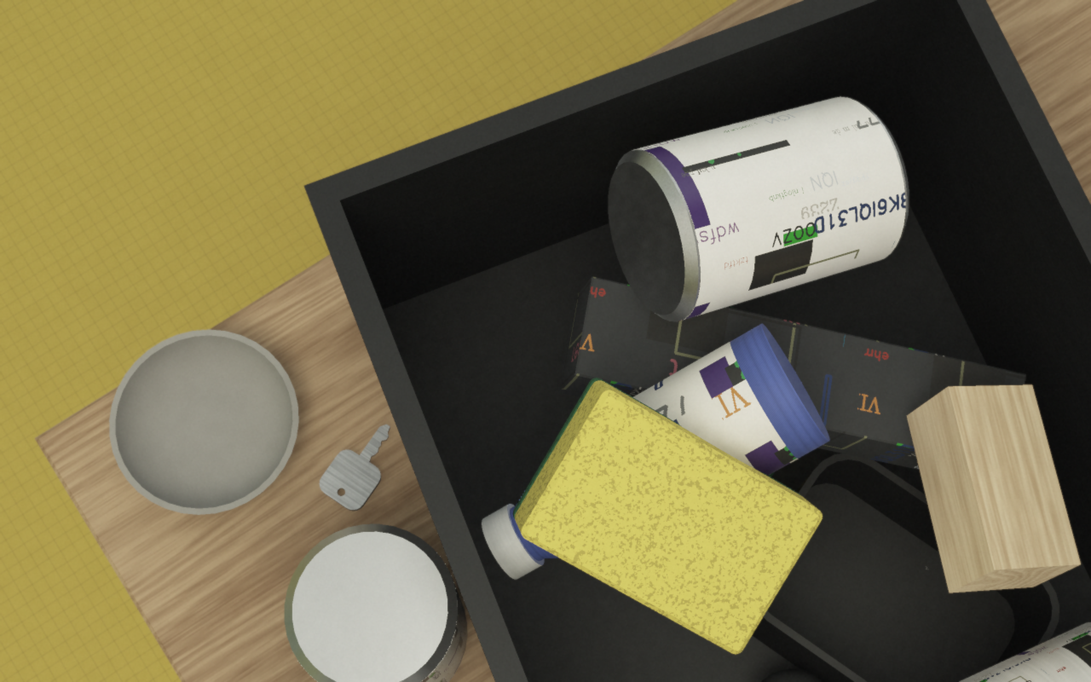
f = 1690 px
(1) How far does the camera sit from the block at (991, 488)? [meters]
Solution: I'd estimate 0.694 metres.
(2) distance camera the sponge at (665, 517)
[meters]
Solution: The sponge at (665, 517) sits about 0.662 metres away.
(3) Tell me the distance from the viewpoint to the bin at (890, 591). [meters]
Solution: It's roughly 0.822 metres from the lens.
